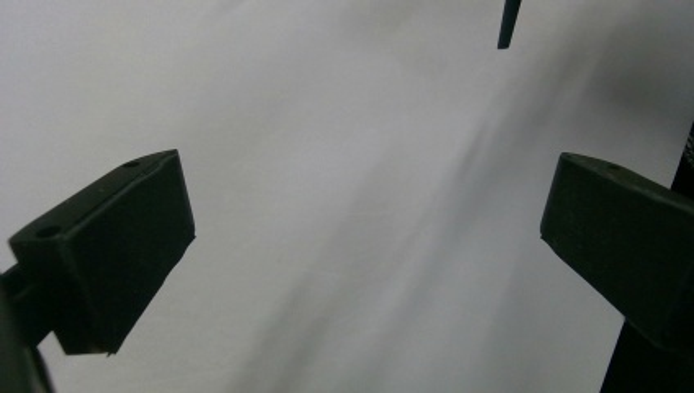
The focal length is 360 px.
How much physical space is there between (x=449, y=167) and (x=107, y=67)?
212mm

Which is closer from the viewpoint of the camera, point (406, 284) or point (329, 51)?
point (406, 284)

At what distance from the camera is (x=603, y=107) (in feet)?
0.71

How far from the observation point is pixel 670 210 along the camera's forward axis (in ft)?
0.20

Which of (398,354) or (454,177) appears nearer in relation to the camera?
(398,354)

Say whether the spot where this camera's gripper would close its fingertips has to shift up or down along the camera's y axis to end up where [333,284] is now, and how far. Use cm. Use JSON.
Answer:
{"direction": "down", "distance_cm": 4.6}

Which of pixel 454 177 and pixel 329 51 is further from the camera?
pixel 329 51

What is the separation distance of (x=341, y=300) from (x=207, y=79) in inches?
5.97

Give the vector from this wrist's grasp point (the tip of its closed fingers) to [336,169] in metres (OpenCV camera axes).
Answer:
(-0.011, -0.010, 0.084)

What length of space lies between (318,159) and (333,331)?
88mm

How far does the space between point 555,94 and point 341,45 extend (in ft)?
0.45

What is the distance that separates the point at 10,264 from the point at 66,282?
0.537 ft

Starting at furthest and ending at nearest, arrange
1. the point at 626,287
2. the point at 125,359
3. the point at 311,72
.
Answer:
the point at 311,72, the point at 125,359, the point at 626,287

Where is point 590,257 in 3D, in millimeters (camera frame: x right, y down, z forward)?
(56, 14, 81)

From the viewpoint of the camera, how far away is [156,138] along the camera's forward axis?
19.6 centimetres

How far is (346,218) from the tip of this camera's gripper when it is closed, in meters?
0.07

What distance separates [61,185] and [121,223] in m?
0.16

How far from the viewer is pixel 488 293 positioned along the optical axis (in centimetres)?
16.8

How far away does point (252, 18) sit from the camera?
234 mm

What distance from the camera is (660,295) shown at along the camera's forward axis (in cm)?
6.6

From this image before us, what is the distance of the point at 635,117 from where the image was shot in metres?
0.21

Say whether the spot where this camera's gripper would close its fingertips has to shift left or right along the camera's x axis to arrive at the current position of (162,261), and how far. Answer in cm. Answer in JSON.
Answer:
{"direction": "left", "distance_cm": 4.2}

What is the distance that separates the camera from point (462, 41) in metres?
0.23

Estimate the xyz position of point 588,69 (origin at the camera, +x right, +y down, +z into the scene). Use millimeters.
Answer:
(155, -82, 227)

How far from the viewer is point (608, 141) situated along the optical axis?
0.20 m

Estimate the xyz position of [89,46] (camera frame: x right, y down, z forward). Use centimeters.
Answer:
(-16.1, -9.4, 22.0)

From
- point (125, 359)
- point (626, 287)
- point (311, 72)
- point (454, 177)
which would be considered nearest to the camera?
point (626, 287)
